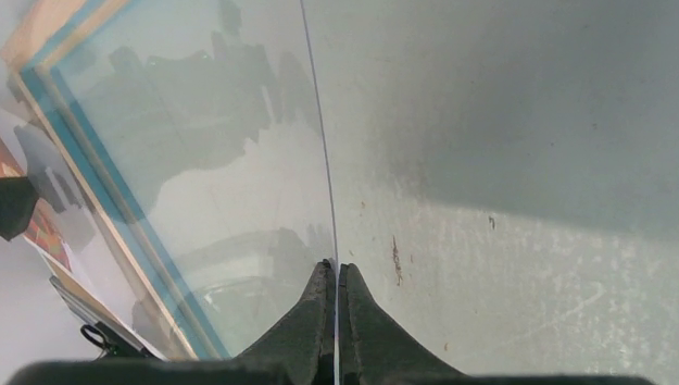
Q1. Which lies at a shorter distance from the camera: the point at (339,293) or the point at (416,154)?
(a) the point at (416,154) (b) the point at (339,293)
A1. (b) the point at (339,293)

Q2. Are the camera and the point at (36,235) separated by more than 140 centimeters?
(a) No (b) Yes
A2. (a) No

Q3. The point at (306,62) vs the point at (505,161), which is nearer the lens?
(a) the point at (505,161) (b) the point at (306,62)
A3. (a) the point at (505,161)

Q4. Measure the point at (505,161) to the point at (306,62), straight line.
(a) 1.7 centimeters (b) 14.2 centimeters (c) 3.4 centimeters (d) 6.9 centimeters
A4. (d) 6.9 centimeters

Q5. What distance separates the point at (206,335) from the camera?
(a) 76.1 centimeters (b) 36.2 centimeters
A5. (b) 36.2 centimeters

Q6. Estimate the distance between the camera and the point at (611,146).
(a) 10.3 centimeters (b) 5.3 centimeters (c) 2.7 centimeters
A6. (a) 10.3 centimeters

